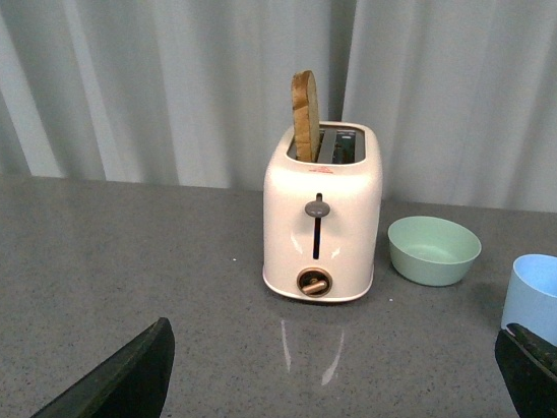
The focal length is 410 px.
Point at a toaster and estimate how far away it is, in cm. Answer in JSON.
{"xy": [321, 203], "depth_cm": 39.2}
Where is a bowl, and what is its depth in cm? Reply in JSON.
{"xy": [434, 249], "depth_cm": 58.8}
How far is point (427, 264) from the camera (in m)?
0.489
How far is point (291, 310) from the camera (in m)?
0.473
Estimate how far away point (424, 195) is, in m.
0.733
